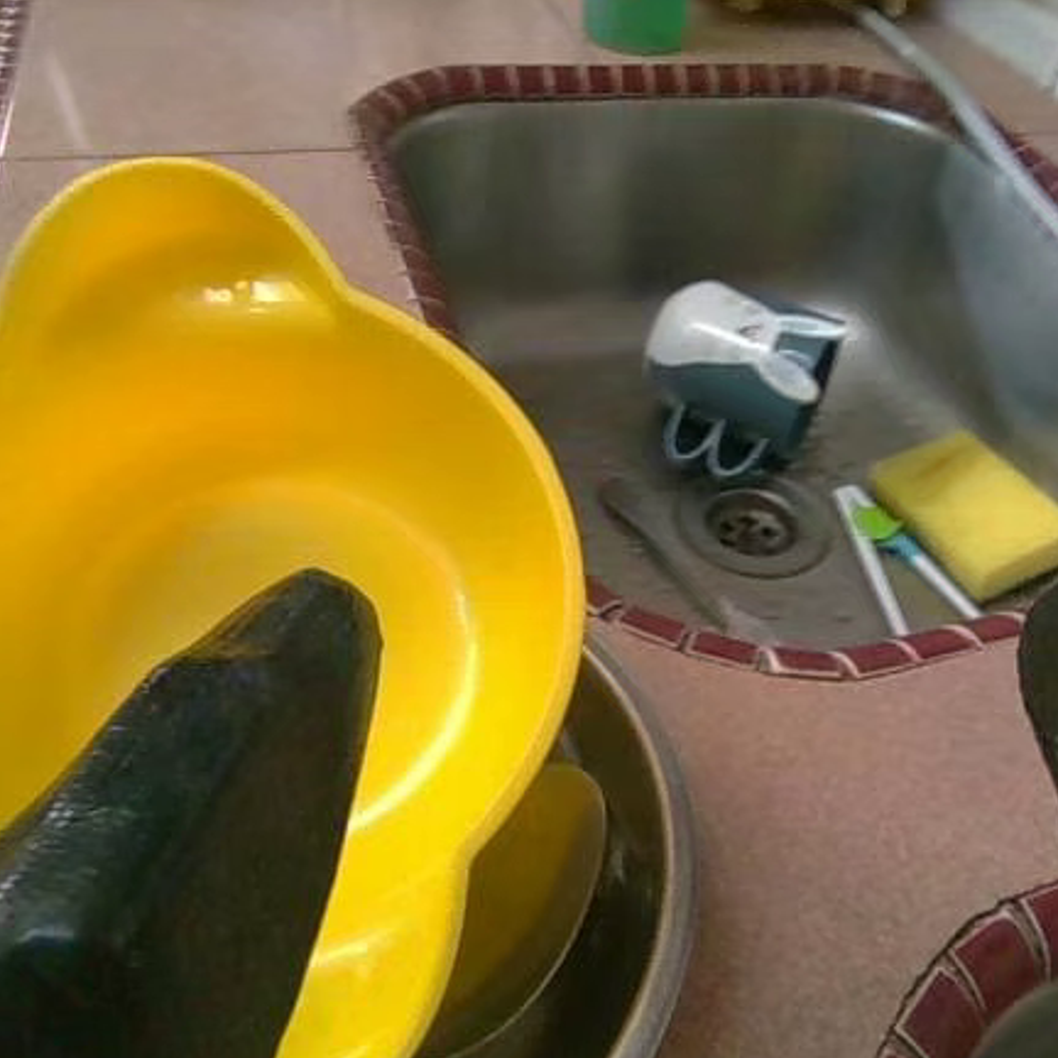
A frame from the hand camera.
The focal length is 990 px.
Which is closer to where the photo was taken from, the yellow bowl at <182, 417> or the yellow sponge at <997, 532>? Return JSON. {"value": "yellow bowl"}
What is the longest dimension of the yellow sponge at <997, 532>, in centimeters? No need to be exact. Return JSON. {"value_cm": 10}
